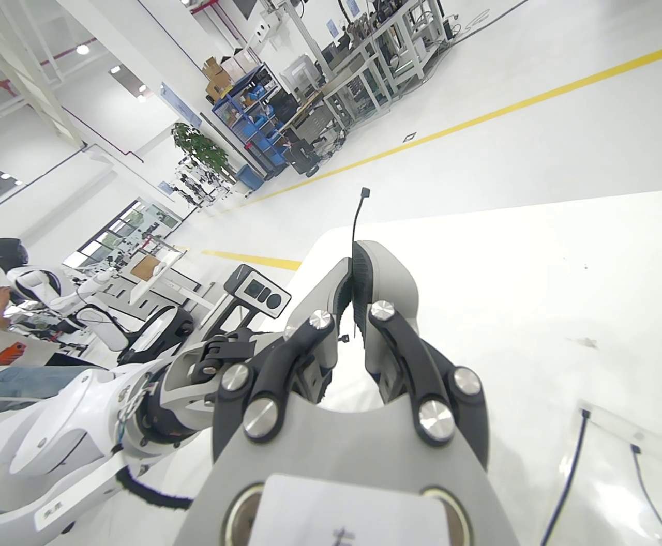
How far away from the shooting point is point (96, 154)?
16.314 feet

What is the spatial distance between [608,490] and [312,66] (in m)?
4.751

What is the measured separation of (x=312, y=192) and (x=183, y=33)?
12.783ft

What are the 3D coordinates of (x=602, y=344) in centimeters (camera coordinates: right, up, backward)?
(21.4, -7.6, -19.6)

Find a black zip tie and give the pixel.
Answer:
(357, 217)

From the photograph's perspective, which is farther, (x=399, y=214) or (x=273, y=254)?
(x=273, y=254)

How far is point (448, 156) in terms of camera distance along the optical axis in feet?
5.787

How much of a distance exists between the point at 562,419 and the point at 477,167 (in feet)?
5.363

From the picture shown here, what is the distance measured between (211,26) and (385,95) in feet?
14.641

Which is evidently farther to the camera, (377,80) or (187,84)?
(187,84)

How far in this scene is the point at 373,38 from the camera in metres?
2.968

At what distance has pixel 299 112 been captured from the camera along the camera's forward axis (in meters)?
3.609

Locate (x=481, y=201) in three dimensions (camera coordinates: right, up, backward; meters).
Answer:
(0.741, 0.306, -1.300)

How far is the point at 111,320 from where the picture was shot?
2.084 meters

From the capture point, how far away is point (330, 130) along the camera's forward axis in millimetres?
4060

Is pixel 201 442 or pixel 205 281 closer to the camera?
pixel 201 442

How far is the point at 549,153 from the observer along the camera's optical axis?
123.1 cm

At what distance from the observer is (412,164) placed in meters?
2.015
